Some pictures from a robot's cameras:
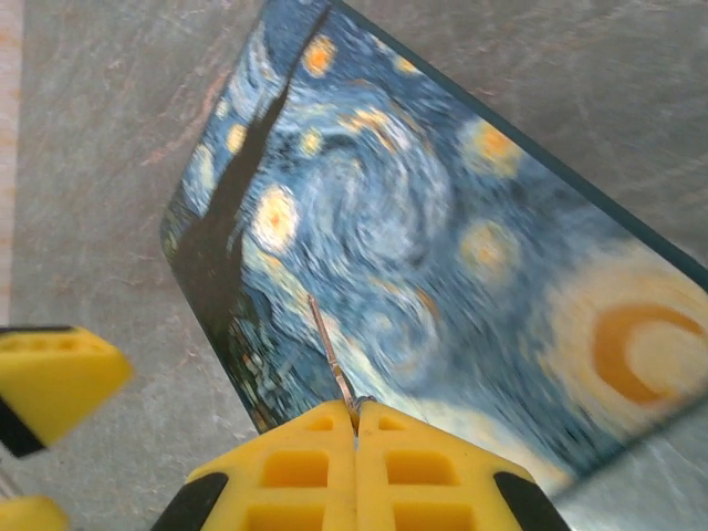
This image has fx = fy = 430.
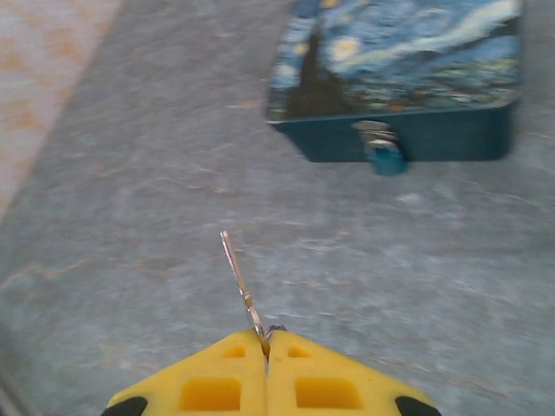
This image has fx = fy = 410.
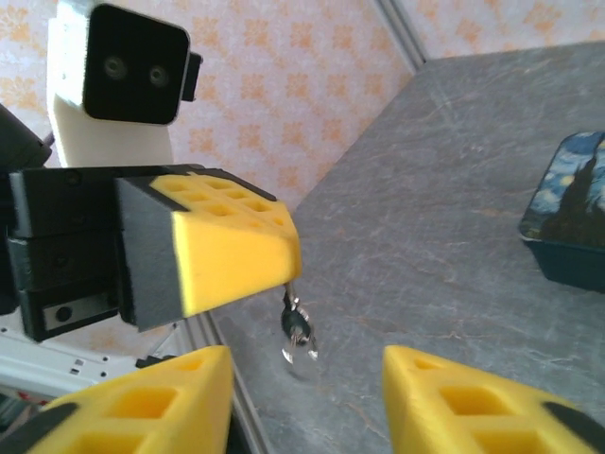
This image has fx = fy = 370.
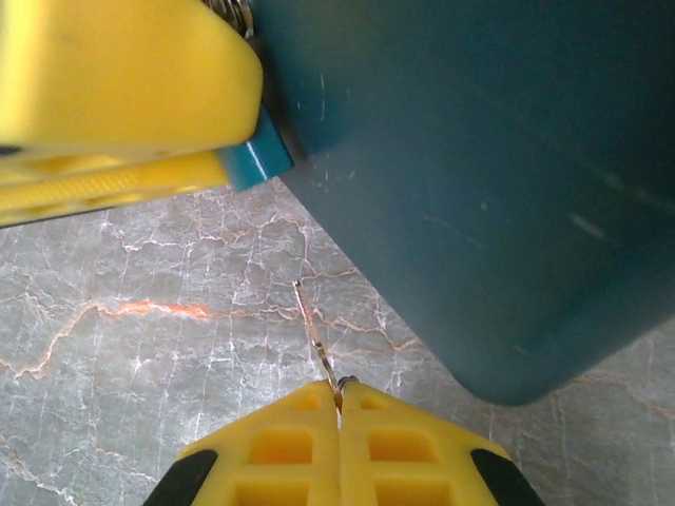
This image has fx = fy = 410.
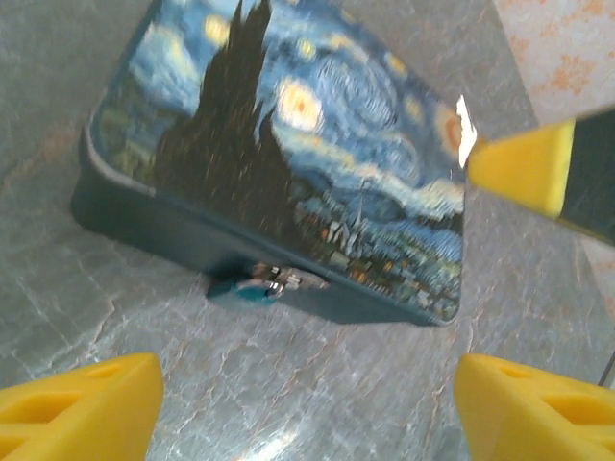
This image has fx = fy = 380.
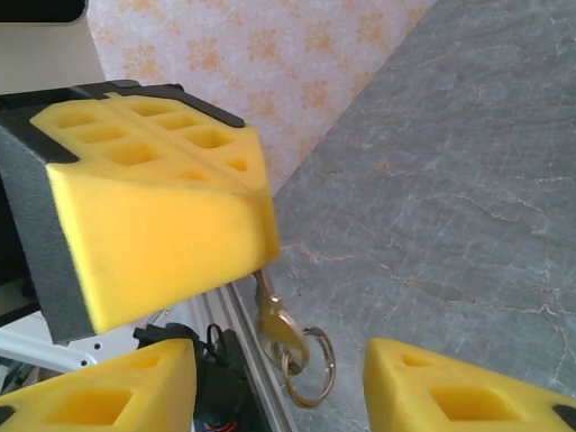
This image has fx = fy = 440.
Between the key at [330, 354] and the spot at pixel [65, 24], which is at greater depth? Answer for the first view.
spot at pixel [65, 24]

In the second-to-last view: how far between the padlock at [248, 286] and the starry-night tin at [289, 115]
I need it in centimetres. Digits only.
7.6

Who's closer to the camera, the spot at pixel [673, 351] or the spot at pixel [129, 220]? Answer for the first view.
spot at pixel [673, 351]

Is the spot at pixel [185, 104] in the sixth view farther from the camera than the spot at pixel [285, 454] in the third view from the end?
yes

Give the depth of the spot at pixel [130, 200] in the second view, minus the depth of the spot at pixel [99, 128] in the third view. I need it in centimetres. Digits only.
31.9

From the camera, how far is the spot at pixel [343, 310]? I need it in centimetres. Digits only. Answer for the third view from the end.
14.7

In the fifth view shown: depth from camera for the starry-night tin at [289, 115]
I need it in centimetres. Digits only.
14.6

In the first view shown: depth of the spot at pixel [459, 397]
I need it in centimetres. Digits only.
10.7

